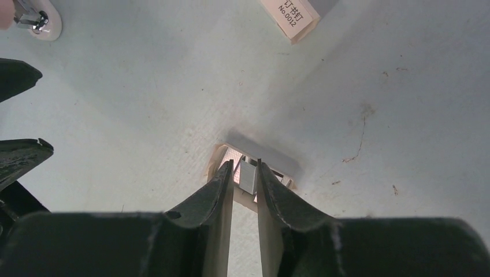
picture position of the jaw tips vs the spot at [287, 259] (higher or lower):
higher
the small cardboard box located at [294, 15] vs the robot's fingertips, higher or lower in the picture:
higher
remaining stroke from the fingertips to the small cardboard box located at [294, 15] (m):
0.047
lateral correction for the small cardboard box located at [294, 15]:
right
